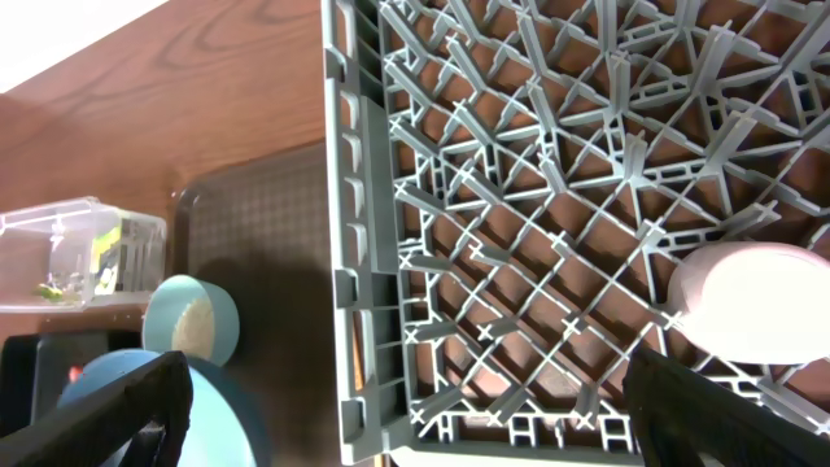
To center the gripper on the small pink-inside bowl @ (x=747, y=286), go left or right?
Should be right.
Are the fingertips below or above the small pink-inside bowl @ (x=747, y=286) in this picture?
The fingertips appear below the small pink-inside bowl @ (x=747, y=286) in the picture.
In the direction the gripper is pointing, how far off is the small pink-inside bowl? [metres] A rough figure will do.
Still 0.11 metres.
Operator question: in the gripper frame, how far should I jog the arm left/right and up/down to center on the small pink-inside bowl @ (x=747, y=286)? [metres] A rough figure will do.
Move the gripper 0.17 metres to the right and 0.04 metres down.
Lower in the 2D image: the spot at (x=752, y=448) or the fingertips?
The spot at (x=752, y=448) is lower in the 2D image.
